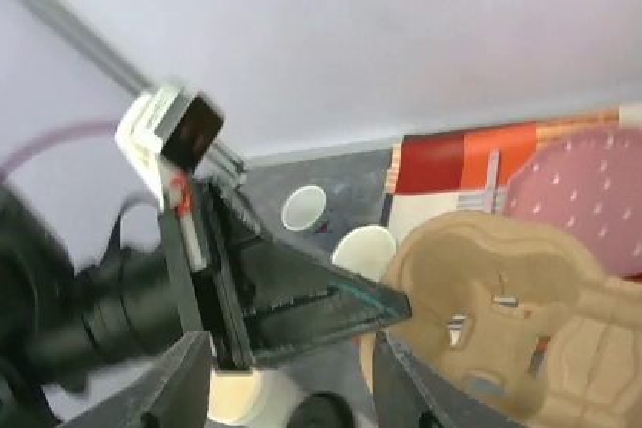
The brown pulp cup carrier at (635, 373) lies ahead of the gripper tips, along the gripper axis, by 3.4 centimetres.
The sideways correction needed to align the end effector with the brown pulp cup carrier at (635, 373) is 13.1 centimetres to the right.
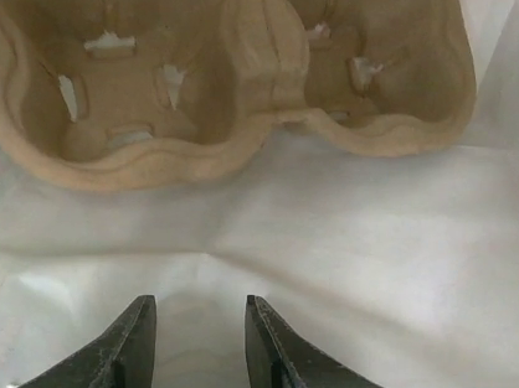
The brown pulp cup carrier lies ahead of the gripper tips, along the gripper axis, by 10.4 centimetres.
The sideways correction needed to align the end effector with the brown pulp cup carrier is 1.2 centimetres to the right.
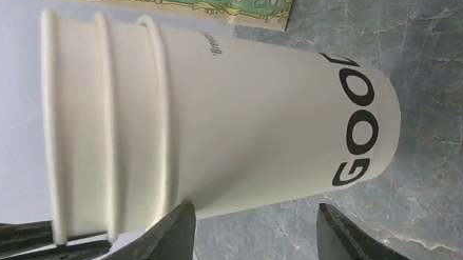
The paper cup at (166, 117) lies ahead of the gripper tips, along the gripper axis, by 1.1 centimetres.
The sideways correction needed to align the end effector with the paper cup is 2.8 centimetres to the left.
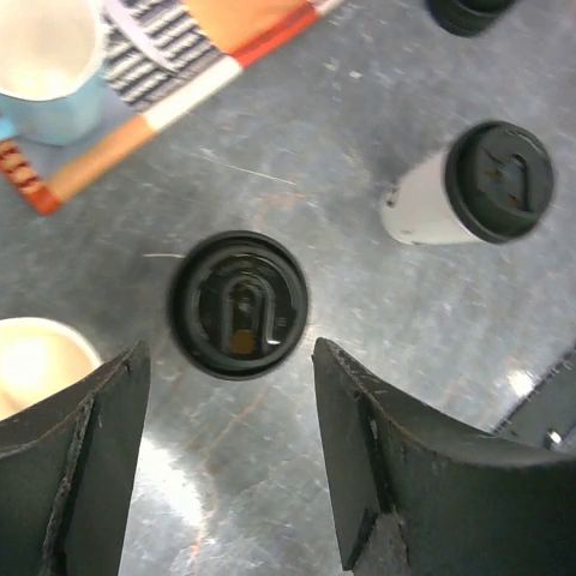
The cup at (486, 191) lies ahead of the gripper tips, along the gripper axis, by 16.6 centimetres.
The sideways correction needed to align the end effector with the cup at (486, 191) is 16.8 centimetres to the right.
